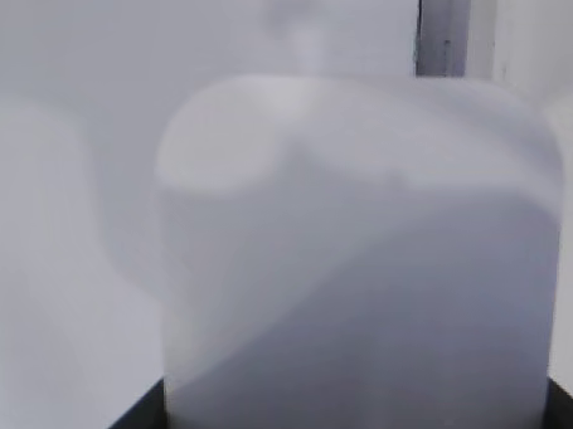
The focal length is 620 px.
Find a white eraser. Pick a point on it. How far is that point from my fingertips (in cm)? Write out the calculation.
Where the fingertips would meet: pixel (352, 408), depth ~ 12.1 cm
White eraser: pixel (355, 289), depth ~ 10.6 cm
Ahead = object depth - fingertip depth = 10.6 - 12.1 = -1.5 cm
Right of the fingertips ~ 0.1 cm
Down from the fingertips ~ -2.4 cm
Distance = sqrt(ahead**2 + right**2 + down**2) = sqrt((-1.5)**2 + 0.1**2 + (-2.4)**2) = 2.8 cm
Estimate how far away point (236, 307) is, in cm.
10.6
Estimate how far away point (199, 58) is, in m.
0.239
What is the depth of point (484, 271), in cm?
10.6
